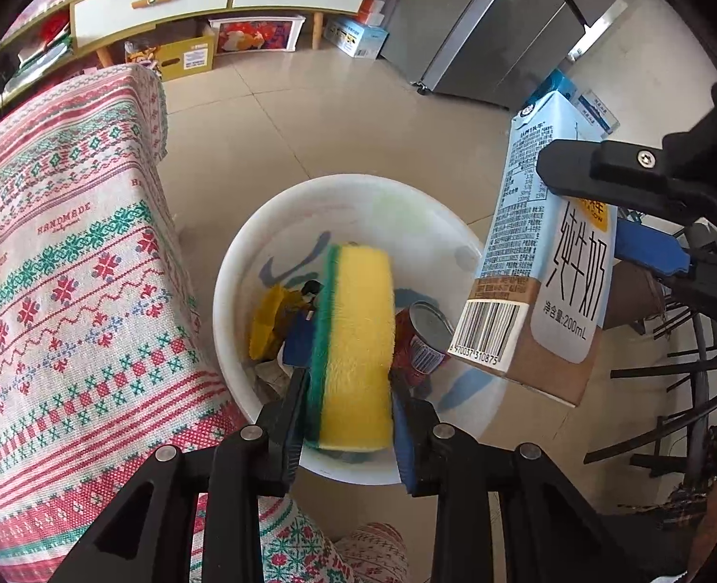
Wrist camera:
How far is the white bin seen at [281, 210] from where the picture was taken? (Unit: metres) 0.163 m
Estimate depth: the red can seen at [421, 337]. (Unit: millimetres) 218 mm
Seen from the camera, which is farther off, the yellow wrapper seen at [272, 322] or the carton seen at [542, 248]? The yellow wrapper
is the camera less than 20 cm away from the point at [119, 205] Yes
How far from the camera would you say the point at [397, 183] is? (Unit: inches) 7.6 in
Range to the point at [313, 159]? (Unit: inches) 23.6 in
